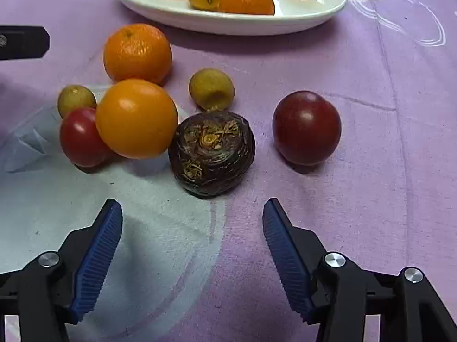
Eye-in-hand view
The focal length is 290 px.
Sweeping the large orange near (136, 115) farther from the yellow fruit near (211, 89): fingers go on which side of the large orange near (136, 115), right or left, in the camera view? right
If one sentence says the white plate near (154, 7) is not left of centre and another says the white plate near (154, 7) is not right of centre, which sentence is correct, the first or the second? the second
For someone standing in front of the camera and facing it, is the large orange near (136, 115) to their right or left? right
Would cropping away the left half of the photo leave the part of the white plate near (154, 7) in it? no
